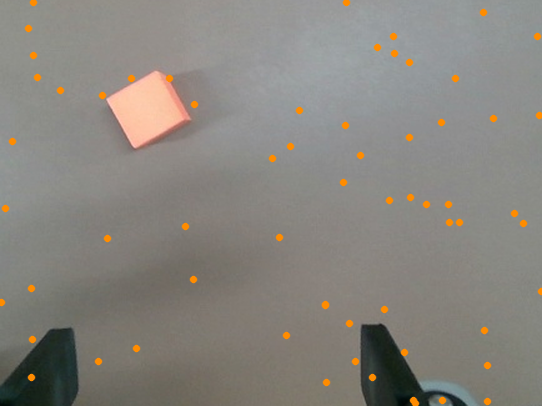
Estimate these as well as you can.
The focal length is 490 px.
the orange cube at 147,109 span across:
6.8 cm
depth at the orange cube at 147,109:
50.6 cm
